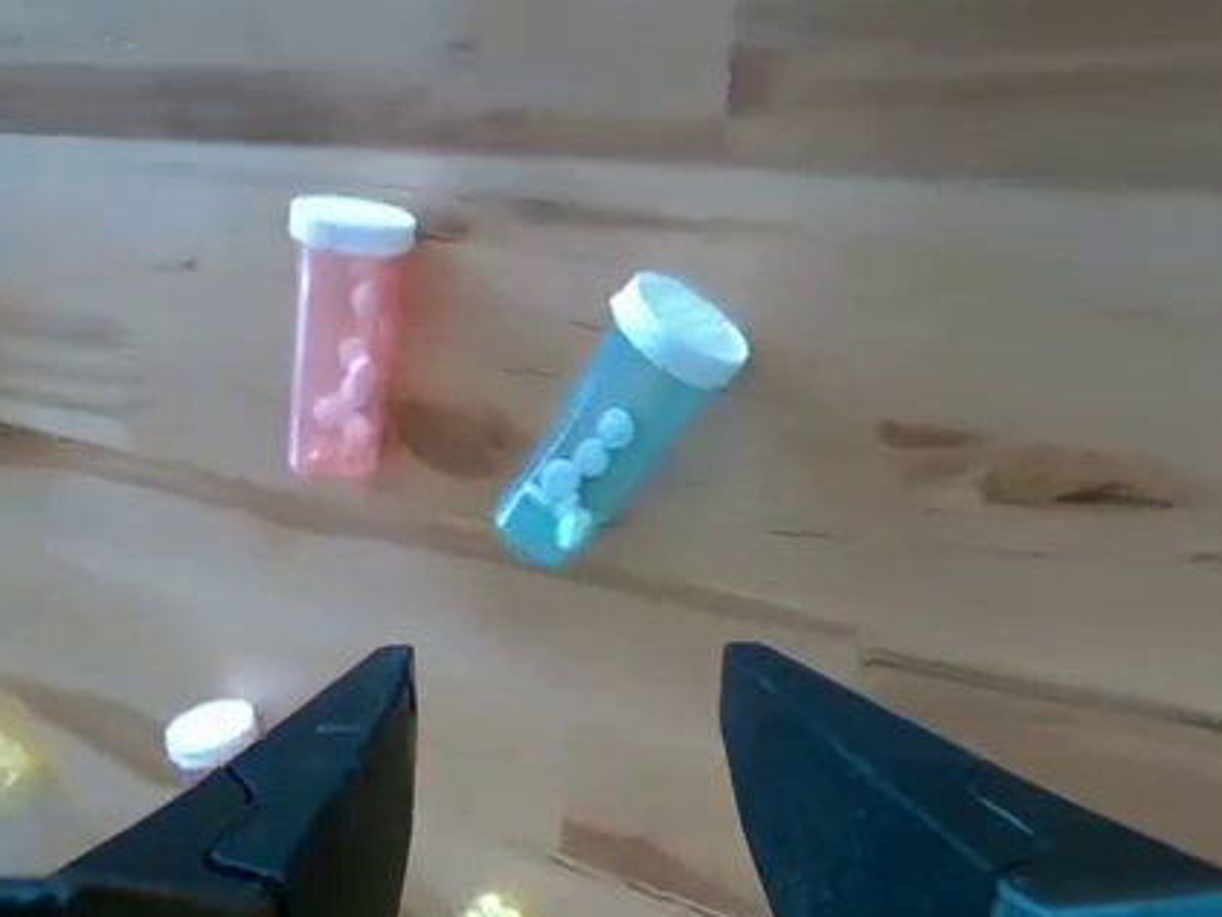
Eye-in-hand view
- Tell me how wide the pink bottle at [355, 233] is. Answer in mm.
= 23
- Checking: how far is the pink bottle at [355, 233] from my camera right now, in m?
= 0.203
